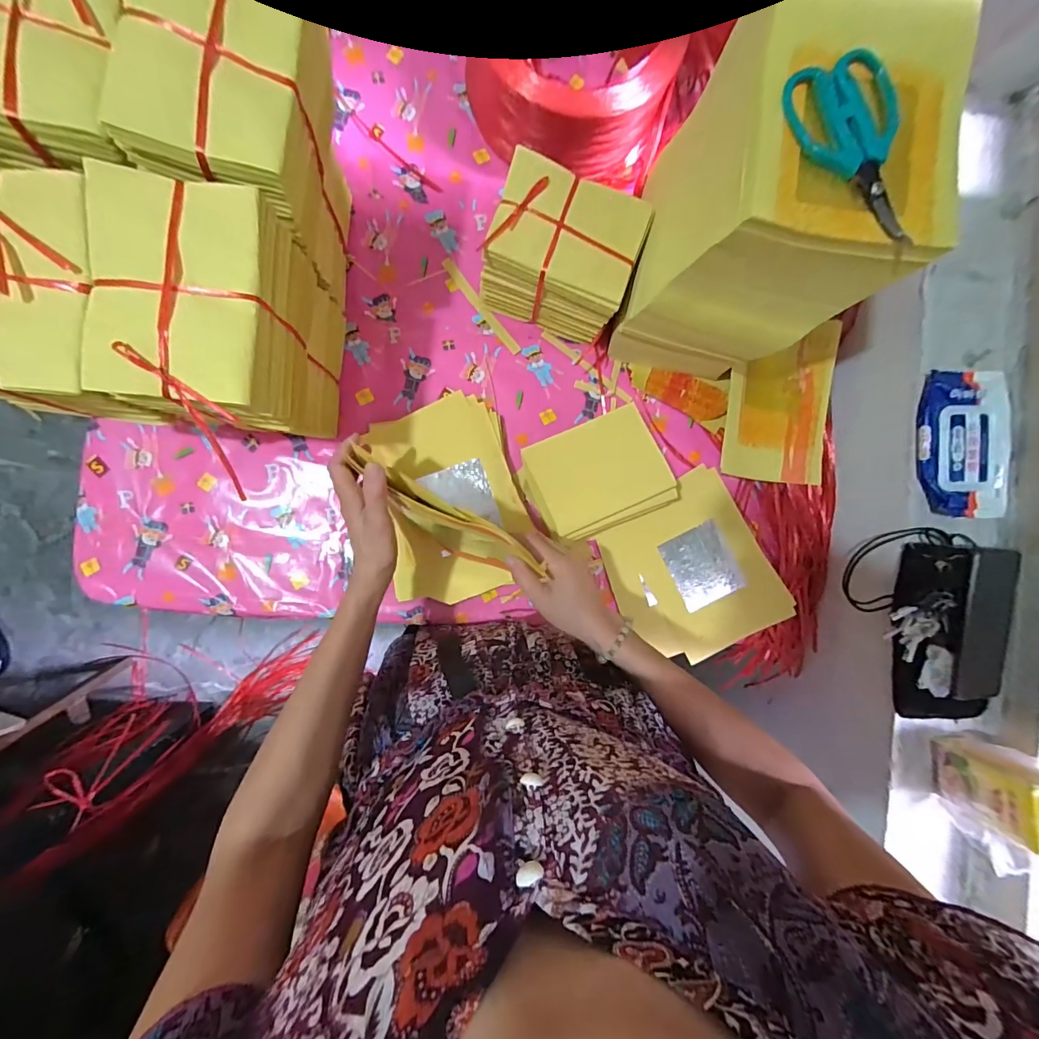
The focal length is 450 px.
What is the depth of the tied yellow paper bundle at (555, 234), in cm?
56.0
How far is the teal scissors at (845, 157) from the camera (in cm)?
34.5
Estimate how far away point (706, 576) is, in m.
0.63
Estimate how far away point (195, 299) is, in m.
0.40
